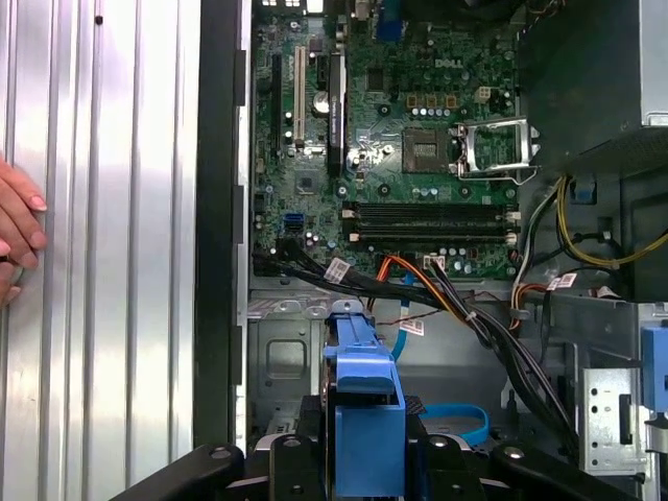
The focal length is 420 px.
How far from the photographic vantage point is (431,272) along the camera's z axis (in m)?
0.348

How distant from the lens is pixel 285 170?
380 mm

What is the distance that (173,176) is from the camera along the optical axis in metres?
0.397

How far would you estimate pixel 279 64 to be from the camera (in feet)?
1.241

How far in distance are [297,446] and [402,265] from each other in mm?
251

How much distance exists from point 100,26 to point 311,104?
0.747 feet

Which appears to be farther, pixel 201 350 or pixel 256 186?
pixel 256 186

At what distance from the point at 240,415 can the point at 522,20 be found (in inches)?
15.70

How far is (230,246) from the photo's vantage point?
8.67 inches

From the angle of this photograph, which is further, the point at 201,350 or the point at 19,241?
the point at 19,241

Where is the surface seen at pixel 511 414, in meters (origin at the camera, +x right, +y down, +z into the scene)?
(0.171, 0.151, 0.392)

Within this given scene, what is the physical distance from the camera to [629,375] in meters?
0.236

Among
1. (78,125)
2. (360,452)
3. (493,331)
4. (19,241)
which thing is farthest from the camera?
(78,125)

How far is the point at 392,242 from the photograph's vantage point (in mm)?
376

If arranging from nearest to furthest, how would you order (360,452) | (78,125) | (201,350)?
(360,452)
(201,350)
(78,125)

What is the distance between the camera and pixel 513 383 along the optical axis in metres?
0.285

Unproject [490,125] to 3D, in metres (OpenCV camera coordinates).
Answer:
(0.144, -0.119, 0.375)

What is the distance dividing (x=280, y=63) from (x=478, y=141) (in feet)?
0.650

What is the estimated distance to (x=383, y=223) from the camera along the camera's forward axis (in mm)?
373

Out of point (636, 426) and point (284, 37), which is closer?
point (636, 426)

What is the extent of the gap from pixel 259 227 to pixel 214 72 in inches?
6.41

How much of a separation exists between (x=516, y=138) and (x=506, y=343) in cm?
19.7

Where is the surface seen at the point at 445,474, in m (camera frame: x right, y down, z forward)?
(0.026, 0.051, 0.096)
